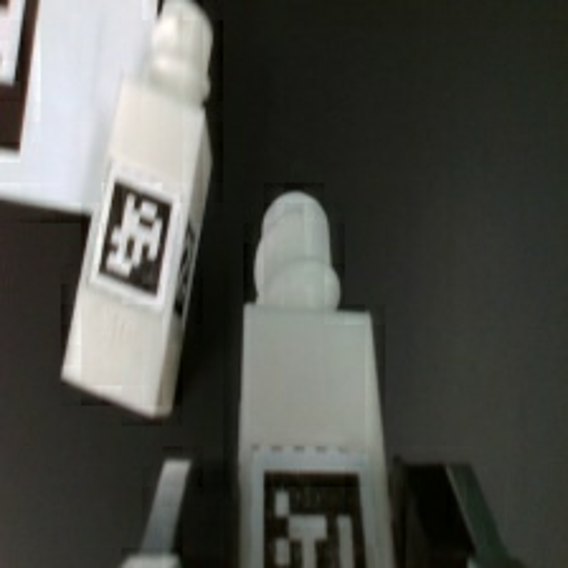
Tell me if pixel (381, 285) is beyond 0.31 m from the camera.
No
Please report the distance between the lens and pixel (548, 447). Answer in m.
Around 0.173 m.
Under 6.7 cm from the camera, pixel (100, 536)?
No
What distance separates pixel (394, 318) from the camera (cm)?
The camera is 17.1 cm from pixel (394, 318).
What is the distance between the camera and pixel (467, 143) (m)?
Roughly 0.183 m.
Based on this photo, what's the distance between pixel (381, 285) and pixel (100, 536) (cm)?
About 12.4 cm, straight-line.
